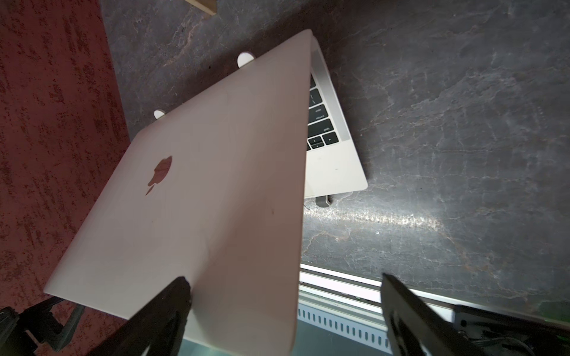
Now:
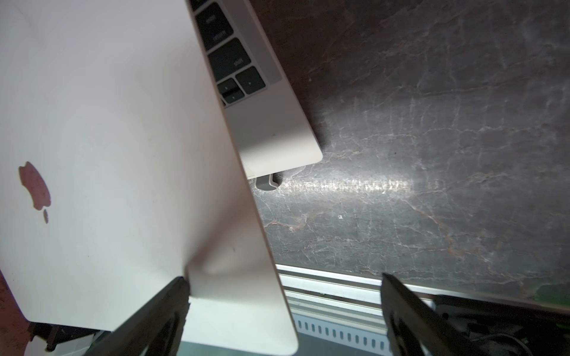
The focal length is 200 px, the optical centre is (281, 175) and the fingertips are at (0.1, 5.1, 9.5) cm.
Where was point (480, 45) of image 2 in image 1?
[478, 125]
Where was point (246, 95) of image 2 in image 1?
[325, 145]
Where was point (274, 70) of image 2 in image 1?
[345, 133]
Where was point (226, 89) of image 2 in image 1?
[314, 141]
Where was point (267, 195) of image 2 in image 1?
[320, 211]
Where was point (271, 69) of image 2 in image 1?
[344, 133]
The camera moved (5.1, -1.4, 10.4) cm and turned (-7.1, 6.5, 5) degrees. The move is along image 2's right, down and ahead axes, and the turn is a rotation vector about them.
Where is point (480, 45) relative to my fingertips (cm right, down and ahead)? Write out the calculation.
Match in image 1: (478, 125)
Lens distortion: small, but non-square pixels can throw off triangulation
Depth by eye ≈ 15.3 cm
Right of the camera ≈ 15.3 cm
Down from the camera ≈ -9.3 cm
Offset = (right, down, depth) - fingertips = (15.3, -9.3, 15.3) - (0.1, 5.1, 9.5) = (15.2, -14.4, 5.8) cm
Between the fingers? no
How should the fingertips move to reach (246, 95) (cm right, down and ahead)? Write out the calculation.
Match in image 1: (325, 145)
Lens distortion: small
With the camera's turn undone = (325, 145) rotated by (7.1, -6.5, -5) degrees = (299, 117)
Disparity in x = 299 - 246 = 53 px
Pixels from centre = 299 - 281 = 18 px
Depth = (focal length × move right - pixels from centre × move ahead) / disparity = (200 × 5.1 - 18 × 10.4) / 53 = (1020 - 187.2) / 53 = 832.8 / 53 = 15.7 cm
Right of the camera ≈ -2.7 cm
Down from the camera ≈ -5.8 cm
Offset = (right, down, depth) - fingertips = (-2.7, -5.8, 15.7) - (0.1, 5.1, 9.5) = (-2.8, -10.9, 6.2) cm
Between the fingers? no
